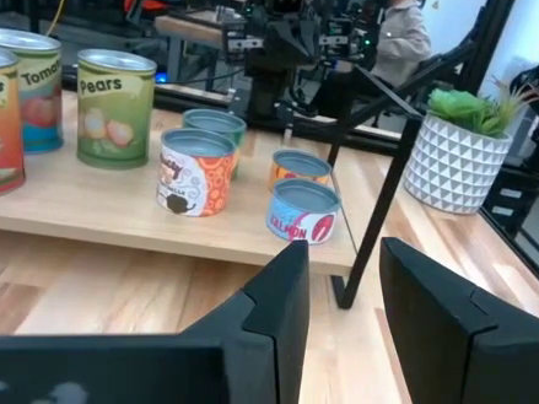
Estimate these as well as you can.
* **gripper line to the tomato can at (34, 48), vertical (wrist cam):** Up 2.0 inches.
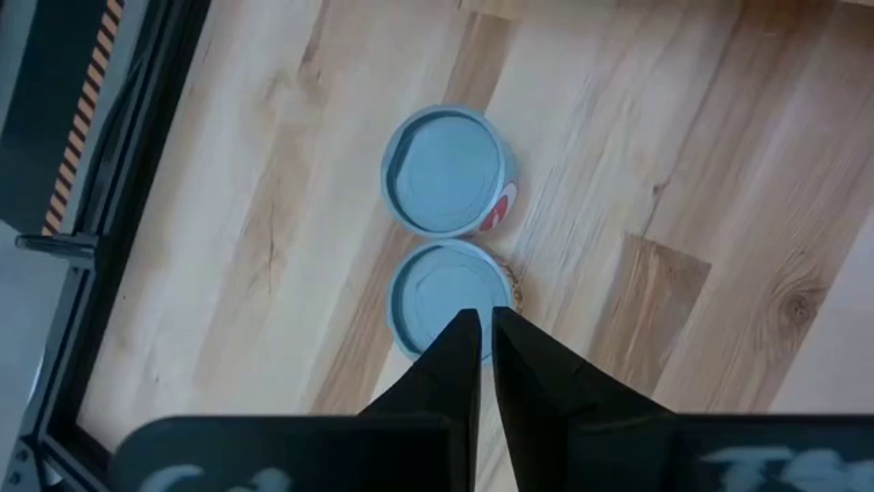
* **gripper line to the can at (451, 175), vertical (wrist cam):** Up 0.6 inches.
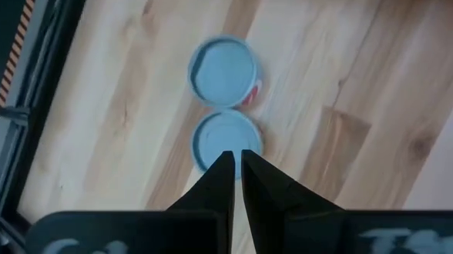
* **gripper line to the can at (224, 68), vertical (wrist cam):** Up 0.8 inches.
